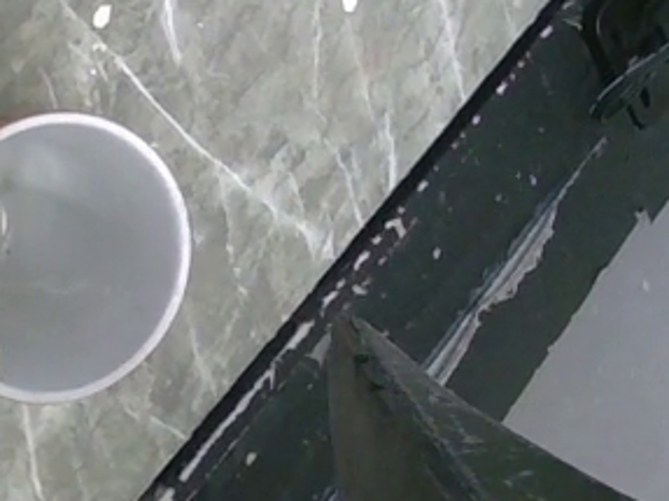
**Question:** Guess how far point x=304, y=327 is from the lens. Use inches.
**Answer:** 15.5 inches

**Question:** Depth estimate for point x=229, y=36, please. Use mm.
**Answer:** 356 millimeters

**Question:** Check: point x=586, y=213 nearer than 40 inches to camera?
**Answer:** yes

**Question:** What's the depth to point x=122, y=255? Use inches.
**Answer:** 10.5 inches

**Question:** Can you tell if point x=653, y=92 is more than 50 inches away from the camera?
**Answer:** no

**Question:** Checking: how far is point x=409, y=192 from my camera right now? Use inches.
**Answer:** 16.6 inches

